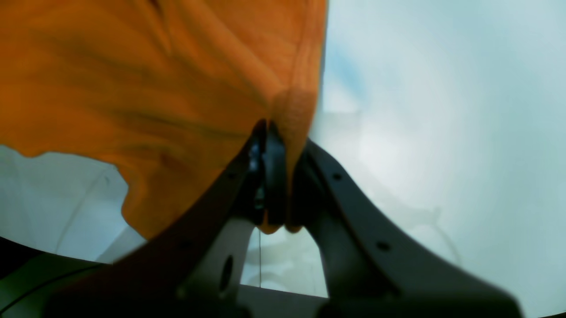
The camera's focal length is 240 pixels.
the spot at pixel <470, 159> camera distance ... 6.3 in
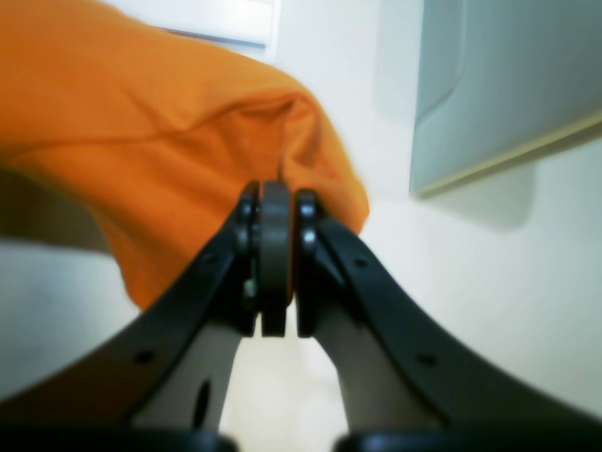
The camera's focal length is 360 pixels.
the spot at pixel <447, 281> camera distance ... 16.3 in
